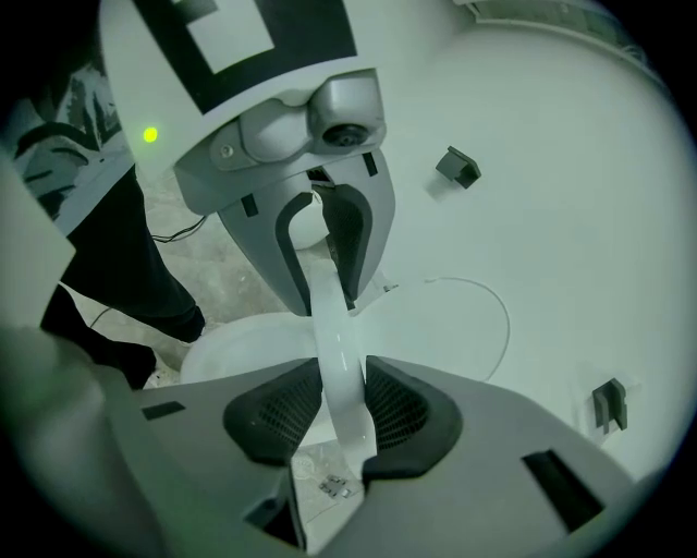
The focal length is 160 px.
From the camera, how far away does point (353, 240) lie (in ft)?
0.435

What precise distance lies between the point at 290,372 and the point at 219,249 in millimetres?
1030

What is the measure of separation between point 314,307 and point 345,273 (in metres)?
0.044

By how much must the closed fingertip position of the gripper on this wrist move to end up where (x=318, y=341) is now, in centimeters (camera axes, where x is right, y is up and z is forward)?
(-0.9, 1.7, -1.9)

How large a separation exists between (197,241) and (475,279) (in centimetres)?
138.2

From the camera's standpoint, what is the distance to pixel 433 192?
2.384ft

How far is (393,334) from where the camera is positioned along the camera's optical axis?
0.474 metres

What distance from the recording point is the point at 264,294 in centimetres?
82.3

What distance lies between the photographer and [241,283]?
30.64 inches

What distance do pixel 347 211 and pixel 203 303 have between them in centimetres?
83.3

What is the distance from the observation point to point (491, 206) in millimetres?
519

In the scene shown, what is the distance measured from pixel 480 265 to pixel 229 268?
46.87 inches

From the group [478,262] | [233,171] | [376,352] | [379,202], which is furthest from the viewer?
[478,262]

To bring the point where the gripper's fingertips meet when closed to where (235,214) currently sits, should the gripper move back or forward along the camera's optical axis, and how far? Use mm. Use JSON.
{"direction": "back", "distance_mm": 21}

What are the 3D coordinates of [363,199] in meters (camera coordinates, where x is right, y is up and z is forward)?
(0.012, 0.055, 0.114)

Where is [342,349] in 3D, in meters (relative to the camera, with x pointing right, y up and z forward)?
(-0.002, -0.039, 0.085)

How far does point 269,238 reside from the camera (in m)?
0.100

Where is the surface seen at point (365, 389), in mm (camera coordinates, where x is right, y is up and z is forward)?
(10, -63, 80)

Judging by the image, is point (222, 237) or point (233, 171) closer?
point (233, 171)

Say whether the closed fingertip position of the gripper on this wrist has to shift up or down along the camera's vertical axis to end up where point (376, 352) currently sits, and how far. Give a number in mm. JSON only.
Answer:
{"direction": "down", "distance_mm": 182}

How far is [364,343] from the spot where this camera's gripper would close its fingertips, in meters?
0.438

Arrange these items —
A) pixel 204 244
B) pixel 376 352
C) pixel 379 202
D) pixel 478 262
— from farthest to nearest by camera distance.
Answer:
pixel 204 244, pixel 478 262, pixel 376 352, pixel 379 202

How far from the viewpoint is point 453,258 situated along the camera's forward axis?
642 millimetres

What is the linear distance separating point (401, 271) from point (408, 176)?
569 millimetres

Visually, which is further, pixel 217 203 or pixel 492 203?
pixel 492 203

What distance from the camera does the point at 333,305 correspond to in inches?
4.23

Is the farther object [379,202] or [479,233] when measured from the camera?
[479,233]
